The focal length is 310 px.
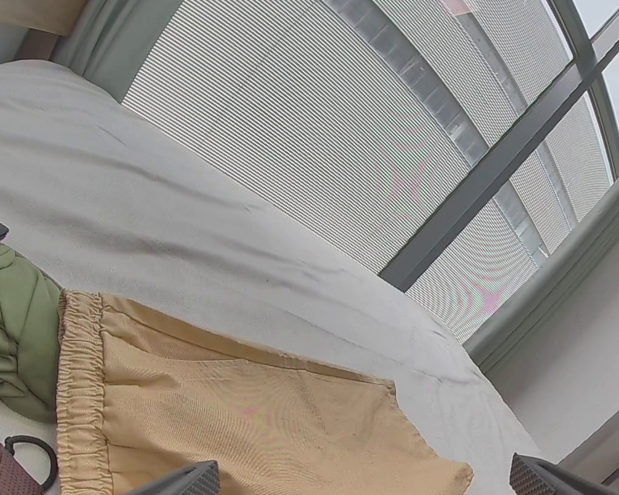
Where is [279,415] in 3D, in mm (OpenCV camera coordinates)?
(-35, 170, 293)

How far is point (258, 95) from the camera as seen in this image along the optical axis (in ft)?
3.574

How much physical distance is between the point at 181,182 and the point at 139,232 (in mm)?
290

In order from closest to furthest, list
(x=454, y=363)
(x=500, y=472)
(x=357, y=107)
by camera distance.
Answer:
1. (x=500, y=472)
2. (x=454, y=363)
3. (x=357, y=107)

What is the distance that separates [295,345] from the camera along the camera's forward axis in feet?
1.409

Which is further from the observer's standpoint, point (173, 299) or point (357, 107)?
point (357, 107)

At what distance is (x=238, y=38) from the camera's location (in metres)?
0.990

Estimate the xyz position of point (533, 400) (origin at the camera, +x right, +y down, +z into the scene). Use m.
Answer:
(1.403, 0.926, 1.494)

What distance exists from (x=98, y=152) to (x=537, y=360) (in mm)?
2324

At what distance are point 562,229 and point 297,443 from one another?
6.774 feet

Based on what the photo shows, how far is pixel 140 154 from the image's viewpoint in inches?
25.24

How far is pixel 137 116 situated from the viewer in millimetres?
881

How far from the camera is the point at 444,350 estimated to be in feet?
3.408

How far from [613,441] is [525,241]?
1.613 meters

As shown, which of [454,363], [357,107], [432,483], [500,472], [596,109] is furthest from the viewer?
[596,109]

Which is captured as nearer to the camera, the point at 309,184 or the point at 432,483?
the point at 432,483

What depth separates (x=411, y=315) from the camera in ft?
3.777

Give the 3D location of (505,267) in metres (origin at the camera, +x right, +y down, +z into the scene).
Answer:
(1.120, 0.083, 1.591)

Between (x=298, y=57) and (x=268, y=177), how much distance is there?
45.0cm

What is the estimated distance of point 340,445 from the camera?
1.009ft

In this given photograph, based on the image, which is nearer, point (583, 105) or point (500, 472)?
point (500, 472)

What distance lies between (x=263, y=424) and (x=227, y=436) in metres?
0.092

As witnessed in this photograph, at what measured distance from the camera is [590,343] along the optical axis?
4.594 feet
